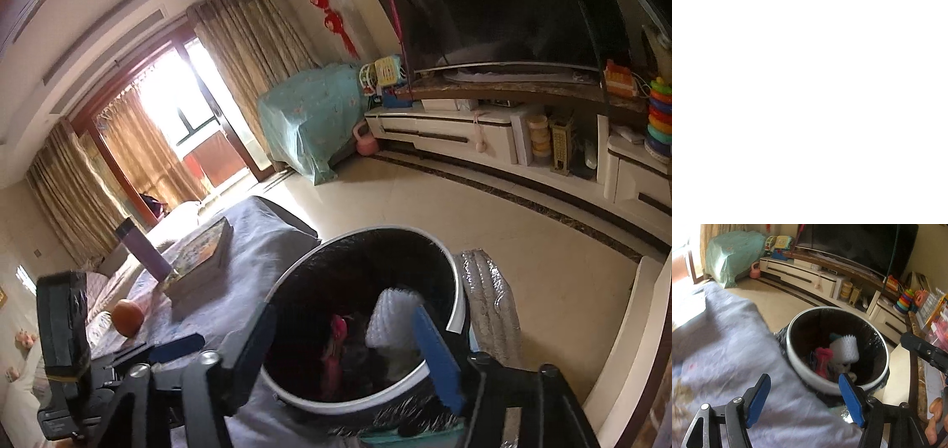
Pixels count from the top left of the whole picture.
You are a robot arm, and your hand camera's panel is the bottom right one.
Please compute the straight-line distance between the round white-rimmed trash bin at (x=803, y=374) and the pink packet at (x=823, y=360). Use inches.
It's about 3.1 in.
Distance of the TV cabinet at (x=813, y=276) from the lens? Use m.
Maybe 1.151 m.
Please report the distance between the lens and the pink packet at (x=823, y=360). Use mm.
That's 236 mm.
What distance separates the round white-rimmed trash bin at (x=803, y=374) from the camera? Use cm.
The round white-rimmed trash bin at (x=803, y=374) sits about 16.5 cm away.
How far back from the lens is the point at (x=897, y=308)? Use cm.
That's 87.8 cm.
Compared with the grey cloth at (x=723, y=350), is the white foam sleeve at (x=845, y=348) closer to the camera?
no
